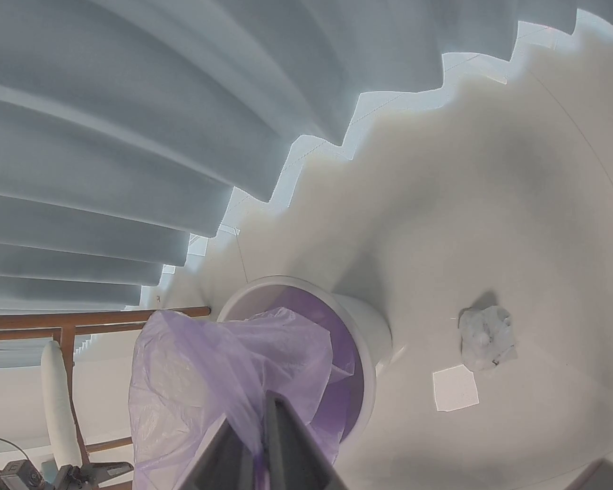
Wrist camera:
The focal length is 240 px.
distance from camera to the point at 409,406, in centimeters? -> 37.3 centimeters from the camera.
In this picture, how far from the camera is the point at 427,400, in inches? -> Its depth is about 14.2 inches.
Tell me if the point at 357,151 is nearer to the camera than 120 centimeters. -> Yep.
